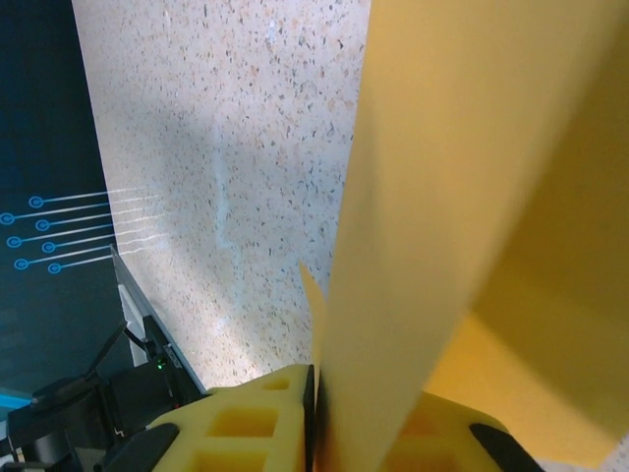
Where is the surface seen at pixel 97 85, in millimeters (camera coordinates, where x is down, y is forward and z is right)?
(-181, 445, -255)

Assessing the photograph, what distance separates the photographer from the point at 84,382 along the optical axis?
36.0 cm

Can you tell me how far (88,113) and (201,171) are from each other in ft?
1.366

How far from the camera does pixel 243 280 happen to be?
227mm

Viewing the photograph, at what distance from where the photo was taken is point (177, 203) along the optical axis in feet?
0.973

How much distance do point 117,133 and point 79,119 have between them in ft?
0.604

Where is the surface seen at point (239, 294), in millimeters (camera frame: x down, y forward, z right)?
(34, 237, -47)

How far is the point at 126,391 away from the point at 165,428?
0.378 metres

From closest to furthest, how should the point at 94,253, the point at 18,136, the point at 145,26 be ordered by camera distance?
the point at 145,26 < the point at 18,136 < the point at 94,253

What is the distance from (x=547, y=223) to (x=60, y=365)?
2.627ft

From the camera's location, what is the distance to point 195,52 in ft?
0.694

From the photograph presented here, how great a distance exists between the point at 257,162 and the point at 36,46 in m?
0.500

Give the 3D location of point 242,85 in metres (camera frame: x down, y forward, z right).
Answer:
(-0.072, 0.178, -0.034)

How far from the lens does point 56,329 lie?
639 millimetres

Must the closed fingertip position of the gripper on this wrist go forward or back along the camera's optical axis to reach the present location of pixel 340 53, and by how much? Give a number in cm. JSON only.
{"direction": "forward", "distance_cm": 3.1}

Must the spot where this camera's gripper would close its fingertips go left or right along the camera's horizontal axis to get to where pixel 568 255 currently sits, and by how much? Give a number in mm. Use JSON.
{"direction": "right", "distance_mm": 46}

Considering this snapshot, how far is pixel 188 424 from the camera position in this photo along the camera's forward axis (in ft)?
0.206

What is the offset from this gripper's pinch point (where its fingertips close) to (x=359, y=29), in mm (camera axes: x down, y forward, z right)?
(-98, 22, 12)

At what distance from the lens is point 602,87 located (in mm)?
63

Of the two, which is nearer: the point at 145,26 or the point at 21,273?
the point at 145,26

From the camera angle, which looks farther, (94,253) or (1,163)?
(94,253)

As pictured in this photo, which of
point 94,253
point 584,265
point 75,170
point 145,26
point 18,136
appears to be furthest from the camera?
point 94,253

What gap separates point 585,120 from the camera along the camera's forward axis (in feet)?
0.213

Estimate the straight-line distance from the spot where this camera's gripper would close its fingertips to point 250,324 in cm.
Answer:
14.7

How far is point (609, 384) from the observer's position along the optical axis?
74 millimetres

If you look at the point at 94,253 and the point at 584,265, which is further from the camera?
the point at 94,253

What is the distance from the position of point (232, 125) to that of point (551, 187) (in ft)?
0.521
